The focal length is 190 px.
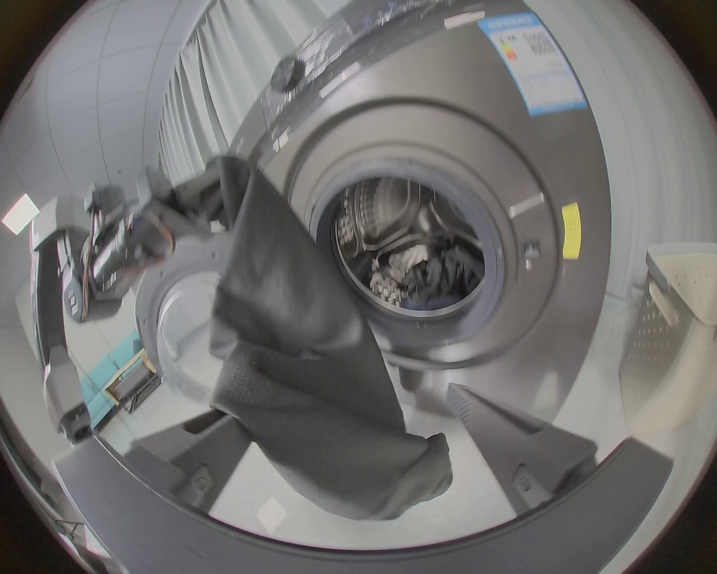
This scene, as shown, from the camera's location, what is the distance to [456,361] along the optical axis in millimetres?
315

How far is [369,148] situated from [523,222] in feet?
0.645

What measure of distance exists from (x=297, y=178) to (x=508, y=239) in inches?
12.50

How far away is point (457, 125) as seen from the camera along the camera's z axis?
0.477 ft

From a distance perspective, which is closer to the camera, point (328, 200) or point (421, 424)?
point (328, 200)

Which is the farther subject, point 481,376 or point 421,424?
point 421,424

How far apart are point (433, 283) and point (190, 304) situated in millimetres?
519

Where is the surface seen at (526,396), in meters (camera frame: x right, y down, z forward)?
(0.310, 0.205, 0.261)

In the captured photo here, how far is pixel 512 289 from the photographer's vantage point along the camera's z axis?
0.204 metres

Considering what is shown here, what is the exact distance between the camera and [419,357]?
365 millimetres

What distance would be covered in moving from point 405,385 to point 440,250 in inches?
14.40

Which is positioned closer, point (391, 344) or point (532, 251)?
point (532, 251)

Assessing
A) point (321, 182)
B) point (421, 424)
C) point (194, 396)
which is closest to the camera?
point (321, 182)

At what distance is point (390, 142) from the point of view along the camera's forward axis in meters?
0.192

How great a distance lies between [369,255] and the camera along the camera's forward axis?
65.1cm

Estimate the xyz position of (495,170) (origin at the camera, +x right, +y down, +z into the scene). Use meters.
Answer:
(0.136, -0.115, 0.152)

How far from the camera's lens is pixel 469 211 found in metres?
0.187

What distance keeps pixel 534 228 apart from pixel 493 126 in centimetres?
11.0

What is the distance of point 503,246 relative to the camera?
188mm

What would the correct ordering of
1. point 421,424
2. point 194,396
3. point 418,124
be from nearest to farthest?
point 418,124, point 194,396, point 421,424

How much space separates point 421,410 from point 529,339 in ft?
1.261

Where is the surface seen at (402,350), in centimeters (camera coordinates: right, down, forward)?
(8.7, 13.3, 38.1)

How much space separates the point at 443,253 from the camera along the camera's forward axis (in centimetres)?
45.9
